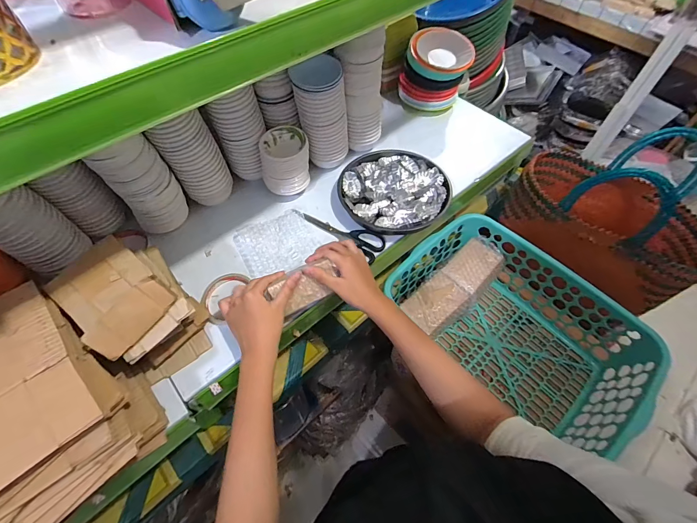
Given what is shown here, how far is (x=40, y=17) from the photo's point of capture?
34.5cm

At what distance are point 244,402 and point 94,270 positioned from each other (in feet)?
0.837

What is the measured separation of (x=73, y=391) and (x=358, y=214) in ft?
1.531

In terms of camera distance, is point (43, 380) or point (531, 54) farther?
point (531, 54)

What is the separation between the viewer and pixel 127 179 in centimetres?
51.5

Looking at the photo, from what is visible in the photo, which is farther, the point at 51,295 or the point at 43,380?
the point at 51,295

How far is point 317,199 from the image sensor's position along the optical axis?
683 millimetres

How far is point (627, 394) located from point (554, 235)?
0.318 metres

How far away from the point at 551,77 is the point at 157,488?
8.031ft

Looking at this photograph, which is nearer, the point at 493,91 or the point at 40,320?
the point at 40,320

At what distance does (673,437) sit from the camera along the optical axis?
4.501ft

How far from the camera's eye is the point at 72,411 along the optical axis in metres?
0.342

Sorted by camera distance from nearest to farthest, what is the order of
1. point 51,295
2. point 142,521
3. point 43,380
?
point 43,380 < point 51,295 < point 142,521

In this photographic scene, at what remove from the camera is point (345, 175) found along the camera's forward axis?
685 mm

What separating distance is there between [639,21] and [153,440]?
2364 mm

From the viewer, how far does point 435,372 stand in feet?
1.563

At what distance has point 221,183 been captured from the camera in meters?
0.649

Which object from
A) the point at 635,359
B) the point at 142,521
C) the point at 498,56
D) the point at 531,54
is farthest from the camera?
the point at 531,54

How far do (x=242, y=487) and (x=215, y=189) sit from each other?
49.2 centimetres

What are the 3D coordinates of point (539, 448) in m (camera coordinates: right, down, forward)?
(0.205, 0.200, 0.362)

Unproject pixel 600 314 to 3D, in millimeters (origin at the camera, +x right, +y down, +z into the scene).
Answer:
(493, 104, 660)

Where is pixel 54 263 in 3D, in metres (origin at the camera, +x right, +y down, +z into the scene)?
(-0.478, 0.002, 0.548)

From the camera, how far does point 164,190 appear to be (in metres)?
0.572
